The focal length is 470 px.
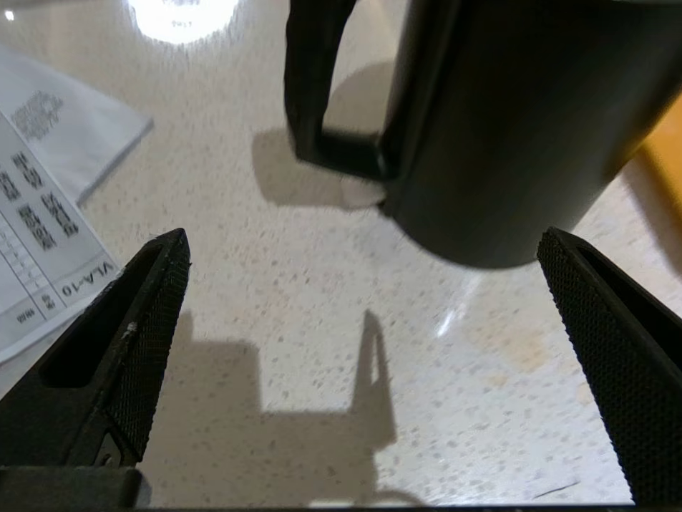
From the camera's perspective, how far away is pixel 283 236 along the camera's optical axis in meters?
0.295

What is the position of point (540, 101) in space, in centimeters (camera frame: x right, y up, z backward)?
(7.3, 5.7, -17.5)

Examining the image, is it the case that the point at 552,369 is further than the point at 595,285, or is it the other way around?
the point at 552,369

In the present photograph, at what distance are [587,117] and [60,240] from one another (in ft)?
0.966

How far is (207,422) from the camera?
0.246 metres

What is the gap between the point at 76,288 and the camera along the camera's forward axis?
0.894ft

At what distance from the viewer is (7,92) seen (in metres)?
0.337

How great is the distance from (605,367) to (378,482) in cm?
17.6

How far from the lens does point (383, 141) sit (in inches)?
10.13

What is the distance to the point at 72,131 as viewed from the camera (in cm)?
32.3

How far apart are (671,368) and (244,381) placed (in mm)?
216

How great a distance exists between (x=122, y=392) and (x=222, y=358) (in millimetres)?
192

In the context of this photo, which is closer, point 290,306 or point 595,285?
point 595,285

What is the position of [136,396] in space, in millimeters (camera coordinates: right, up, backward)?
(-37, -25, -81)

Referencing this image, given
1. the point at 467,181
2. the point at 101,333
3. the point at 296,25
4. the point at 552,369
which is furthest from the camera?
the point at 552,369

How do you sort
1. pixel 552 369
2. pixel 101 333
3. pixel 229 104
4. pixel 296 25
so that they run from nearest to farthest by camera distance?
pixel 101 333, pixel 296 25, pixel 552 369, pixel 229 104

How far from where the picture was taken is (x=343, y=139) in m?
0.249

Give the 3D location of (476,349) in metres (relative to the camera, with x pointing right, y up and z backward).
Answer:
(0.077, -0.053, -0.267)

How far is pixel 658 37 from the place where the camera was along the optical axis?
14.7cm

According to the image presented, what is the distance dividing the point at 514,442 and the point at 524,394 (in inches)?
1.03

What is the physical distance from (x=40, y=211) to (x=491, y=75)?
0.919 feet

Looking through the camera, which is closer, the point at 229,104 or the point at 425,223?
the point at 425,223

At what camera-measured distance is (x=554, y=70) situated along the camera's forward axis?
0.162m
